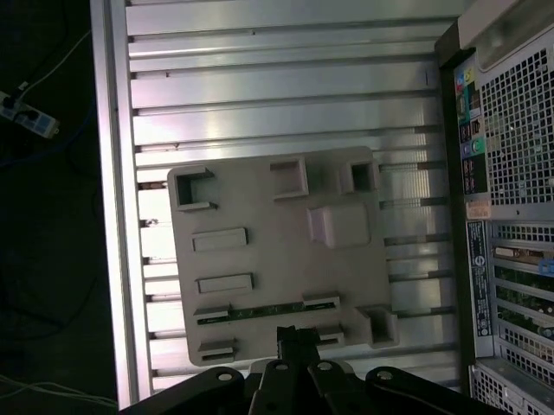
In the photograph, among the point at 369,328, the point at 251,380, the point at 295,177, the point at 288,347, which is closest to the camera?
the point at 251,380

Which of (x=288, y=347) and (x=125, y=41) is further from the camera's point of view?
(x=125, y=41)

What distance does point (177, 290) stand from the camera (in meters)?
0.36

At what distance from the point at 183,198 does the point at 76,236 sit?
1.03 metres

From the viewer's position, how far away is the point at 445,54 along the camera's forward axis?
339 millimetres

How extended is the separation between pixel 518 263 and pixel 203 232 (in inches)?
11.67

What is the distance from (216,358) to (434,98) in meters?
0.35

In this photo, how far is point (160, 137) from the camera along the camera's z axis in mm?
363

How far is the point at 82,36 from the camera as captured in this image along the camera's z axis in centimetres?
118.5

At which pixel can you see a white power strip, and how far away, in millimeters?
[23,119], 1137 millimeters

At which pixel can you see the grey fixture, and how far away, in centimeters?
(260, 208), 35.6 centimeters

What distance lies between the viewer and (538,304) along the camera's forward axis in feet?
0.94

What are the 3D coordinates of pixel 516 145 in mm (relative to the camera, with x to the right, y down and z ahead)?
(194, -54, 274)

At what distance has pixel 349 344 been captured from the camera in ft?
1.17

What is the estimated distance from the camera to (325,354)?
365mm

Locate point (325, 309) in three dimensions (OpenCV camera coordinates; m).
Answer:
(0.048, 0.097, 0.337)

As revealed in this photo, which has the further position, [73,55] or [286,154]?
[73,55]

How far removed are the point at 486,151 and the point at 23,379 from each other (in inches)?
58.80

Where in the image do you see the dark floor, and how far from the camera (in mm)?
(52, 260), 1159 mm

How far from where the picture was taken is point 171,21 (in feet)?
1.19
